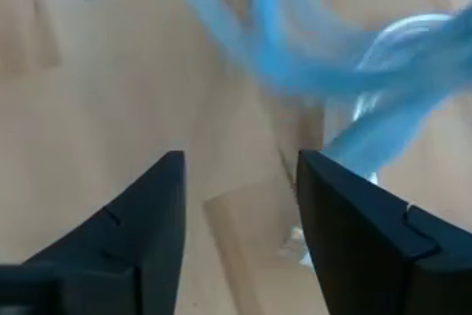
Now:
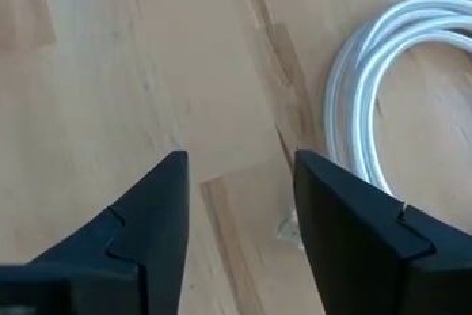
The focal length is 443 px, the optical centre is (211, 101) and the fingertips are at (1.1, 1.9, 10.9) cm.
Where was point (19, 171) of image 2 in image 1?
[27, 190]
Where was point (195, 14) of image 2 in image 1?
[196, 36]
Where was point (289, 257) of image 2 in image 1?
[292, 271]
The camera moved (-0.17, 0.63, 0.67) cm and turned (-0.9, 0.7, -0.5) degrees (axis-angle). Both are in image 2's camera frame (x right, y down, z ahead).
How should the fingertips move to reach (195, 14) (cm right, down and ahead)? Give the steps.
Same point in image 1: (196, 36)
Lens distortion: small
Corrected for the turn = (196, 36) rotated by (0.9, -0.7, 0.5) degrees = (191, 29)
Disparity in y = 29 - 14 = 15 px
Pixels from centre = 29 - 101 = -72 px
Depth = (focal length * move down - pixels from centre * move ahead) / disparity = (443 * 0.63 - (-72) * 0.67) / 15 = (279.09 - (-48.24)) / 15 = 327.33 / 15 = 21.8 cm
Right of the camera = (x - centre x) * depth / focal length = (195 - 211) * 21.8 / 443 = -0.8 cm
Down from the camera = (y - centre y) * depth / focal length = (14 - 101) * 21.8 / 443 = -4.3 cm
From the fingertips = (right, down, depth) - fingertips = (-0.8, -4.3, 21.8) - (1.1, 1.9, 10.9) = (-1.9, -6.2, 10.9) cm
Would the fingertips close on that exact spot? no
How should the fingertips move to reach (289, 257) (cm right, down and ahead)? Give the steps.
Same point in image 1: (292, 271)
Lens distortion: small
Corrected for the turn = (292, 271) rotated by (0.9, -0.7, 0.5) degrees = (285, 263)
Disparity in y = 263 - 257 = 6 px, too small to triangulate
Depth ≈ 19.7 cm
Right of the camera = (x - centre x) * depth / focal length = (289 - 211) * 19.7 / 443 = 3.5 cm
Down from the camera = (y - centre y) * depth / focal length = (257 - 101) * 19.7 / 443 = 6.9 cm
From the fingertips = (right, down, depth) - fingertips = (3.5, 6.9, 19.7) - (1.1, 1.9, 10.9) = (2.4, 5.0, 8.8) cm
Would the fingertips close on that exact spot? no
